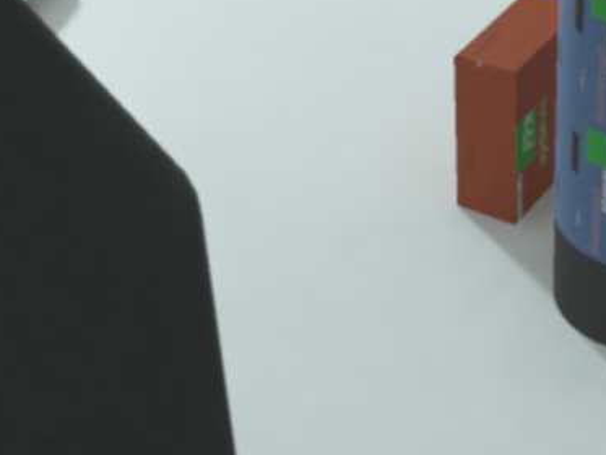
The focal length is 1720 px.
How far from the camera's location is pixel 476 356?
2.141 feet

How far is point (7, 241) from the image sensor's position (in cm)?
31.1

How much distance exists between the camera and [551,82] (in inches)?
27.49

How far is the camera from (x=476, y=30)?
32.96 inches

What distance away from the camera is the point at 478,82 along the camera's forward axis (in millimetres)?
681

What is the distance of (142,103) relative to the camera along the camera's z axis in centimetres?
80.8

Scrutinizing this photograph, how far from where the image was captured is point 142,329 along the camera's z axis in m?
0.326
